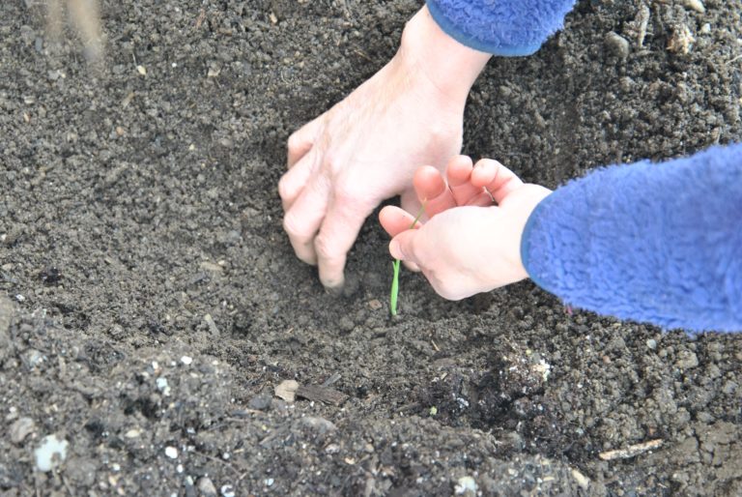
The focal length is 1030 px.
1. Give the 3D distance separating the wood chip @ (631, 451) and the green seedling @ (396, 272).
The Euclidean distance from the wood chip @ (631, 451) to the green seedling @ (396, 272) measures 21.7 cm.
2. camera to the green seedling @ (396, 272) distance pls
In camera coordinates, the green seedling @ (396, 272) has a depth of 78.9 cm.
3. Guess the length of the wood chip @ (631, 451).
Physically, the wood chip @ (631, 451) is about 4.5 cm in length.
